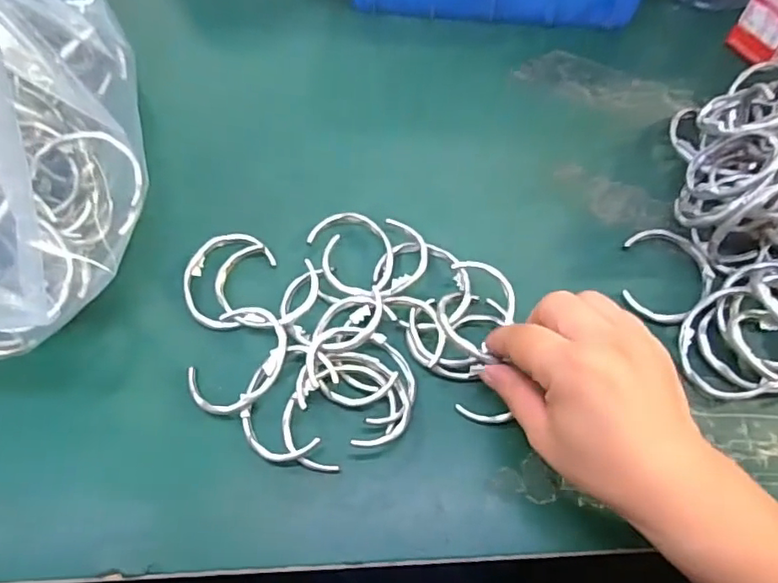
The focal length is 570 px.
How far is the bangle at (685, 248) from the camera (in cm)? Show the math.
Edge pixels: (665, 229), (665, 326)
Physical span ≈ 6.2 cm
Span in the image = 326 − 229 = 97 px
Distance from the camera = focal length × physical span / span in the image = 570 × 6.2 / 97 = 36.4 cm
